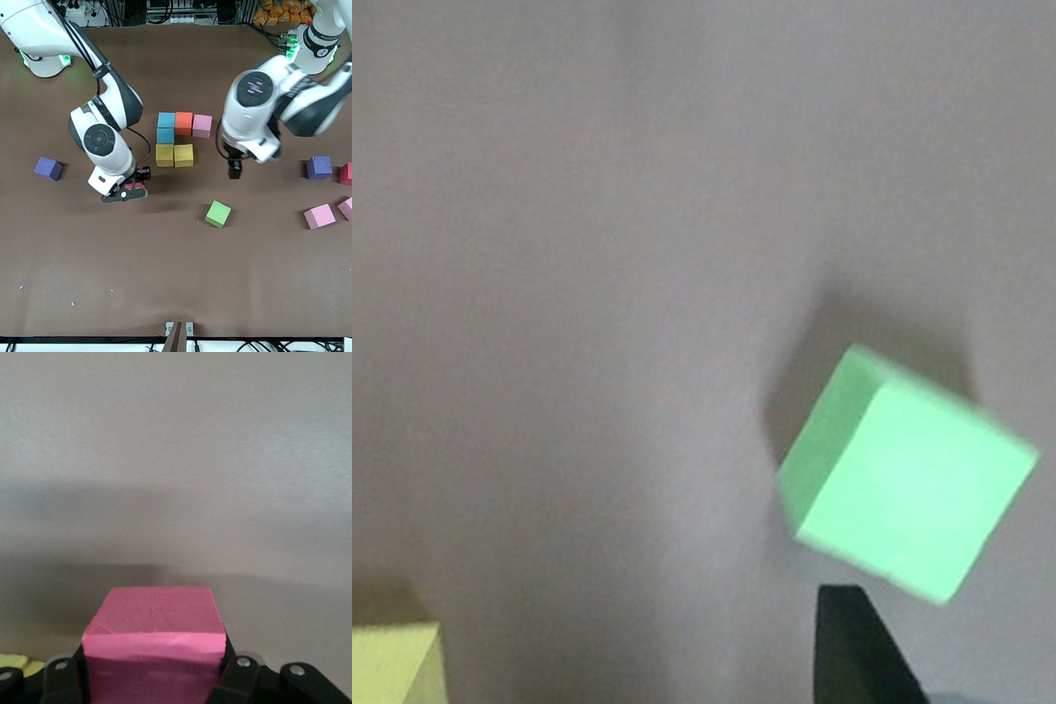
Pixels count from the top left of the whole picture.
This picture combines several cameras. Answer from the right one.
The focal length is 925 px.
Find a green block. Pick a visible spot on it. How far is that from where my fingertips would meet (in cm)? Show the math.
Where the fingertips would meet: at (546, 632), depth ≈ 16.4 cm
Green block: at (909, 476), depth ≈ 30.7 cm
Forward = object depth − fingertip depth = 30.7 − 16.4 = 14.3 cm
Right of the fingertips ≈ 11.2 cm
Down from the fingertips ≈ 0.2 cm
Distance = √(forward² + right² + down²) = √(14.3² + 11.2² + 0.2²) = 18.2 cm
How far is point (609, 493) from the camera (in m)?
0.376
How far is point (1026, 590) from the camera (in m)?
0.373
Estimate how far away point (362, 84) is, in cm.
35.8
